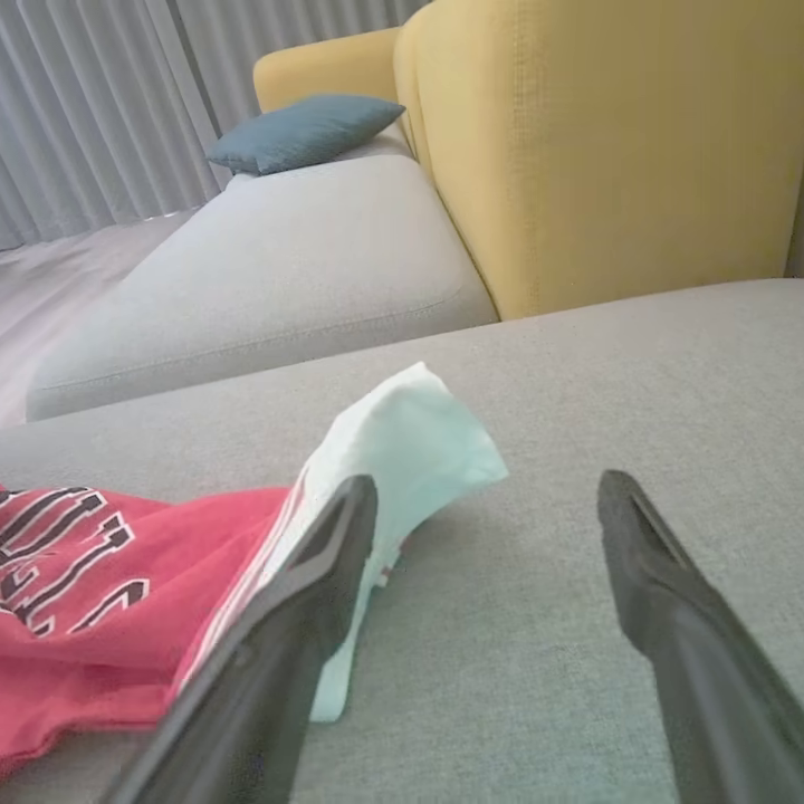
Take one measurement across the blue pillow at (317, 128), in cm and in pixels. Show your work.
True size ~ 54.9 cm
Edges: (219, 165), (390, 102)
Size in pixels = sqrt((390 - 219)**2 + (165 - 102)**2) = 182 px
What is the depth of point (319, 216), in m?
0.923
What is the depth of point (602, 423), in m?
0.303
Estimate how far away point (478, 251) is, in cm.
72.6
